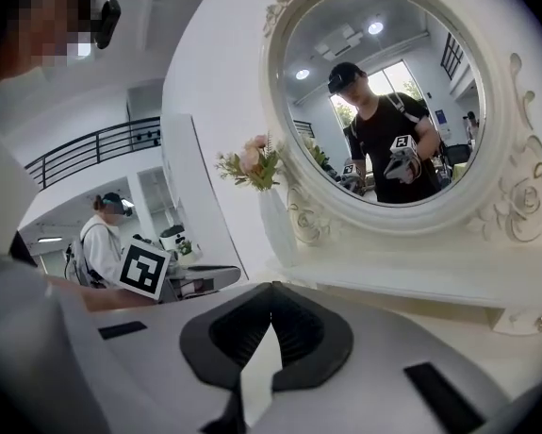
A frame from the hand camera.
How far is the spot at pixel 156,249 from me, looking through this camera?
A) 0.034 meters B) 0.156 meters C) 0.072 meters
B
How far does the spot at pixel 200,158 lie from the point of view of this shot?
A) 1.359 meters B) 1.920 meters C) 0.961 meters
C
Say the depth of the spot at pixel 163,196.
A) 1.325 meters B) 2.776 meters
B
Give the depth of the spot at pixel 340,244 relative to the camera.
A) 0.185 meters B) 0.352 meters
B
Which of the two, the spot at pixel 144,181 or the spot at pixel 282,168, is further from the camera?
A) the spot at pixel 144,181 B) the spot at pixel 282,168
A
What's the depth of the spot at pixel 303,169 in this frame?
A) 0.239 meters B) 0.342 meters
B
